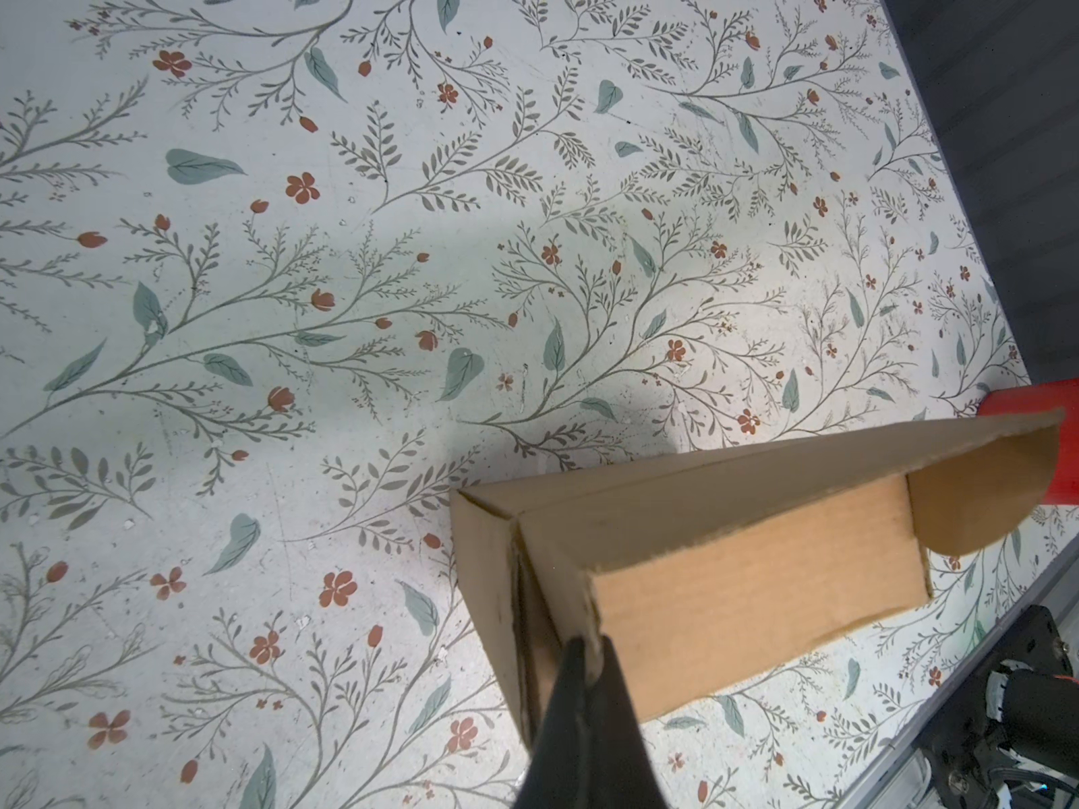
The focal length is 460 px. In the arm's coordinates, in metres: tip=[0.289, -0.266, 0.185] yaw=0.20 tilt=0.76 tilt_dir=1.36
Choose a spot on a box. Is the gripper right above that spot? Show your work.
Box: pixel (745, 582)
Going straight down, the gripper lands at: (470, 570)
Gap right in the picture ≈ 0.057 m
Gap up in the picture ≈ 0.010 m, after correcting for the viewing angle (in raw pixels, the point is below the landing spot)
Picture right, in the arm's axes = (cos(yaw), sin(yaw)) = (cos(0.20), sin(0.20)) = (0.980, 0.199)
Picture up, in the arm's axes = (-sin(yaw), cos(yaw)) = (-0.199, 0.980)
Move = gap right · picture right + gap up · picture up = 0.057 · (0.980, 0.199) + 0.010 · (-0.199, 0.980) = (0.054, 0.021) m
Target = tip + move = (0.289, -0.266) + (0.054, 0.021) = (0.343, -0.245) m
Length of the move = √(0.054² + 0.021²) = 0.058 m
Lined up (within 0.02 m)? 0.058 ≥ 0.02, so no
